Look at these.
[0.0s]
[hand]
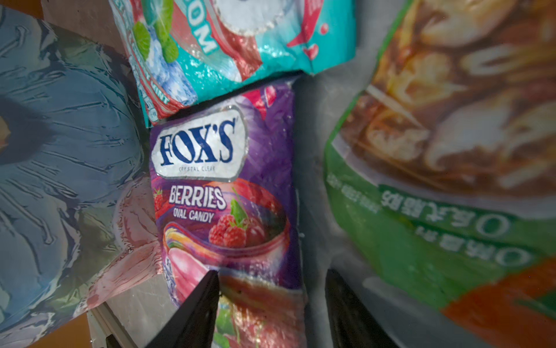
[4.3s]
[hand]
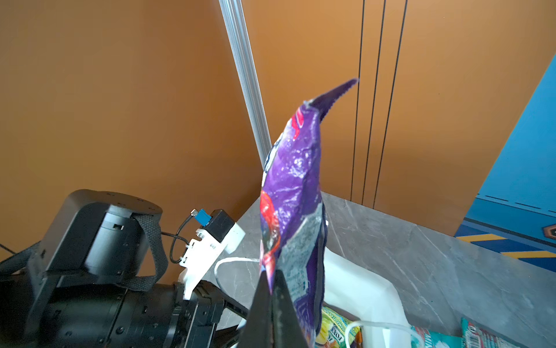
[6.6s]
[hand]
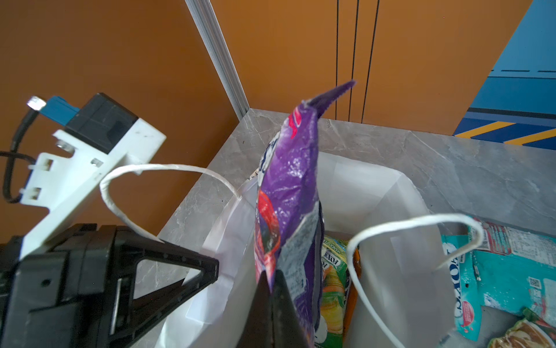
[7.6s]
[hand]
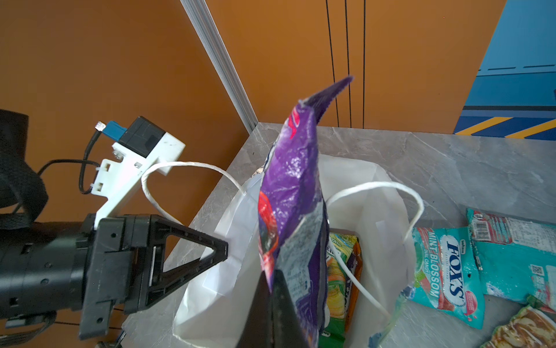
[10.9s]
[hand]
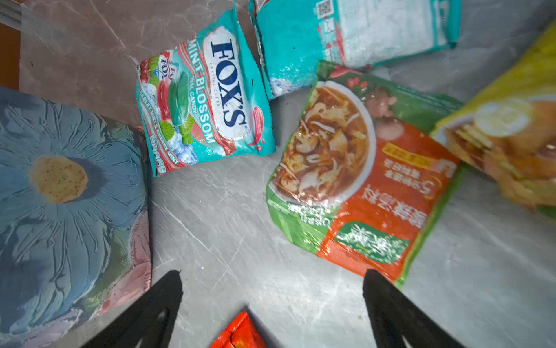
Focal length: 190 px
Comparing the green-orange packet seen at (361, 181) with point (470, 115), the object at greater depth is the green-orange packet seen at (361, 181).
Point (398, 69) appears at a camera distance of 6.1 inches.
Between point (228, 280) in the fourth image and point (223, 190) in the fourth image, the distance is 17.3 inches.
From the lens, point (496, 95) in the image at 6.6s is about 14.8 inches away.
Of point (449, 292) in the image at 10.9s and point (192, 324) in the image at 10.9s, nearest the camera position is point (449, 292) in the image at 10.9s.
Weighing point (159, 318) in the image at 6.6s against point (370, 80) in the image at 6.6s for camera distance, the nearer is point (159, 318) in the image at 6.6s.
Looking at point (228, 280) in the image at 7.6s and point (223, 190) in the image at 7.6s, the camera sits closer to point (228, 280) in the image at 7.6s.
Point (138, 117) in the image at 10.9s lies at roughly 11.0 inches from the camera.
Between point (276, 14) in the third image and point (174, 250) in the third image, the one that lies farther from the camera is point (276, 14) in the third image.
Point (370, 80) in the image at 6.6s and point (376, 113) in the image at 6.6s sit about 3.6 inches from each other.
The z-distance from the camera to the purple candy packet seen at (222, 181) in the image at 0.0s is 3.8 inches.
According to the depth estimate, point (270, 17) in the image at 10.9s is 6.6 inches from the camera.
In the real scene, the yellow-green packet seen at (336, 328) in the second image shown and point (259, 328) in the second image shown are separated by 14.8 inches, point to point.
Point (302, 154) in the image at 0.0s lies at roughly 3.9 inches from the camera.
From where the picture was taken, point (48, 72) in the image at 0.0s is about 4.7 inches away.
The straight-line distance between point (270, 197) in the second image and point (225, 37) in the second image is 24.0 inches.
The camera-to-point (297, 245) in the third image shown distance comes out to 3.4 inches.
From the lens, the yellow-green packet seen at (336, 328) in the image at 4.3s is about 13.5 inches away.
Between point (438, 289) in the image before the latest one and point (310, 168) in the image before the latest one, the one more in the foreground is point (310, 168) in the image before the latest one.
